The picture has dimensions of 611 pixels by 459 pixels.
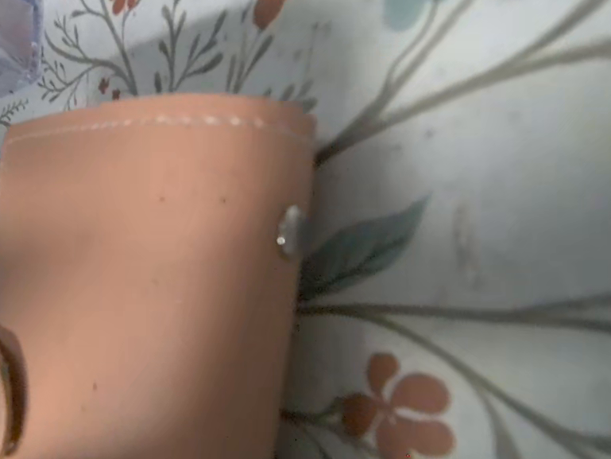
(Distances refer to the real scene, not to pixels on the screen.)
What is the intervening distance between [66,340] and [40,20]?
4.55 inches

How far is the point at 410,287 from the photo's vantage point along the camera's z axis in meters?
0.09

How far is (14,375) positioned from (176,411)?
32 millimetres

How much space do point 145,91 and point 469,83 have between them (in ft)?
0.23

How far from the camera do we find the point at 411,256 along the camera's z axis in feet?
0.28

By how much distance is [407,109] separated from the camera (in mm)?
88

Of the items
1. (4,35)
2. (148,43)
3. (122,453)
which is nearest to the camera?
(122,453)

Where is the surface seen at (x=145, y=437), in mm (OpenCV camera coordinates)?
(-22, 27, 71)

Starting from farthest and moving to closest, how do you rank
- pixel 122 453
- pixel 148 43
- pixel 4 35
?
pixel 4 35
pixel 148 43
pixel 122 453

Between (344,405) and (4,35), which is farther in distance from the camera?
(4,35)

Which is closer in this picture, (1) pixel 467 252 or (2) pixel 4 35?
(1) pixel 467 252

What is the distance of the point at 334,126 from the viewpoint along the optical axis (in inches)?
3.69

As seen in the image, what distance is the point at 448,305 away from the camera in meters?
0.08

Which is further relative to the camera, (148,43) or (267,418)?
(148,43)

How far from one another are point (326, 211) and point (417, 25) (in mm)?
28

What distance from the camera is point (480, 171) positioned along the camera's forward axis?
3.23 inches

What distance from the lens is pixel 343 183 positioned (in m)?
0.09

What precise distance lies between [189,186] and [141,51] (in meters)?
0.07

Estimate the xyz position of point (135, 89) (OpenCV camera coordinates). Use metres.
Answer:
(-0.040, -0.032, 0.123)

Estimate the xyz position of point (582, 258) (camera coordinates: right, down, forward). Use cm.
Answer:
(3.0, 0.3, 7.6)

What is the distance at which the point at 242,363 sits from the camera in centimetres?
7.5

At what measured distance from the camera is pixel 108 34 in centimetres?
13.1
